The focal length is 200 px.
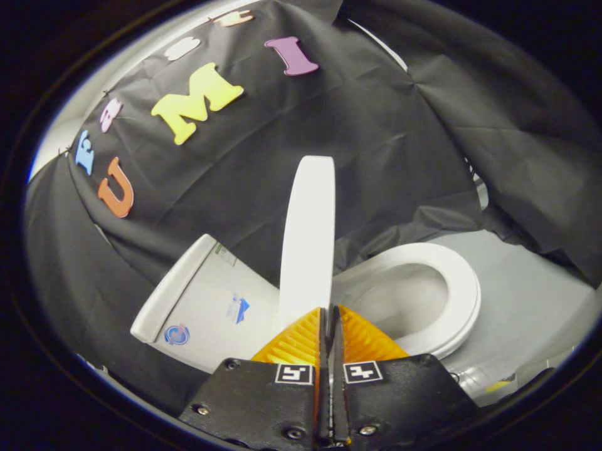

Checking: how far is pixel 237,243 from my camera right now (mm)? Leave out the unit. 1088
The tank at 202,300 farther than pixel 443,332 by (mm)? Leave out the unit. 135
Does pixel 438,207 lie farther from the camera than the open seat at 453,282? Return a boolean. true
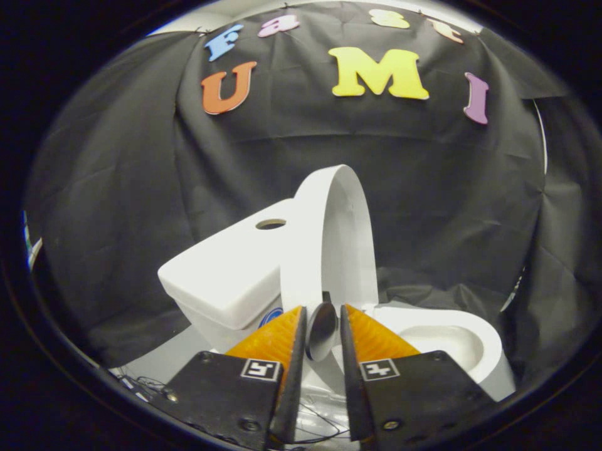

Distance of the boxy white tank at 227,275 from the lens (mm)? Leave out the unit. 167
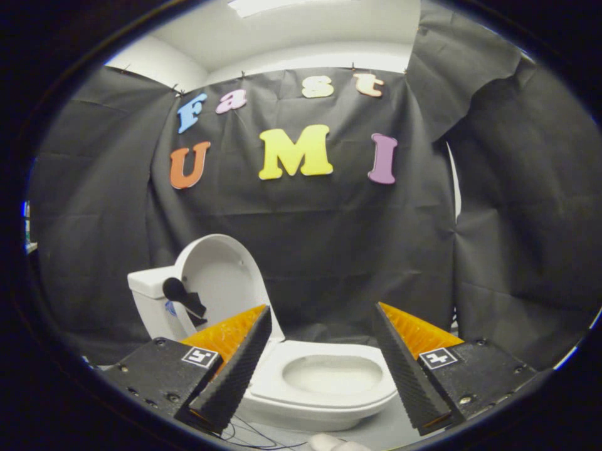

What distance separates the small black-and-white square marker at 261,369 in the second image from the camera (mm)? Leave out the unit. 63
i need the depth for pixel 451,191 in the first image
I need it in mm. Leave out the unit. 854
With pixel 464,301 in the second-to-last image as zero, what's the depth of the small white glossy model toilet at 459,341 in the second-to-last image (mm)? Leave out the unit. -479
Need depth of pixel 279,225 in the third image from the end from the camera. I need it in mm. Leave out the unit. 1062
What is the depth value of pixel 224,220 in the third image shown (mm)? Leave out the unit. 1152
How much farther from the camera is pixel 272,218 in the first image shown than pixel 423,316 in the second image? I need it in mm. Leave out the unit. 652
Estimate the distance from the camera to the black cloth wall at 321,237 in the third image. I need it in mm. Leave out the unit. 1087
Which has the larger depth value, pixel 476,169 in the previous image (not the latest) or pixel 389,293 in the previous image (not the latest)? pixel 389,293 in the previous image (not the latest)
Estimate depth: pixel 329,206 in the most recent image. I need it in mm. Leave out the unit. 1050
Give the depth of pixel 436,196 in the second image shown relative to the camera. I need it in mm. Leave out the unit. 778
